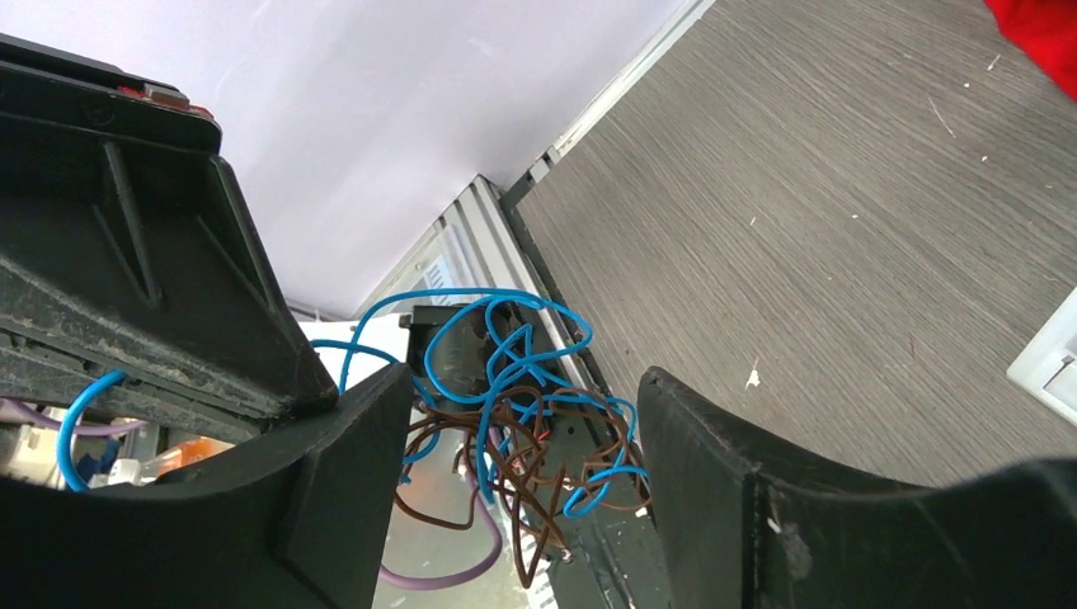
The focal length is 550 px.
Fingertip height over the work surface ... 26.4cm
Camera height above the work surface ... 37.0cm
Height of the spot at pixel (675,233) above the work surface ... 0.0cm
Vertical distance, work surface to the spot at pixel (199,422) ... 33.5cm
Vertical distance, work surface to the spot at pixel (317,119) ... 19.1cm
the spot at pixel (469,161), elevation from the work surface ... 2.4cm
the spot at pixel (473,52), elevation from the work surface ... 10.7cm
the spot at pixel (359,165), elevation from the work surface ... 12.6cm
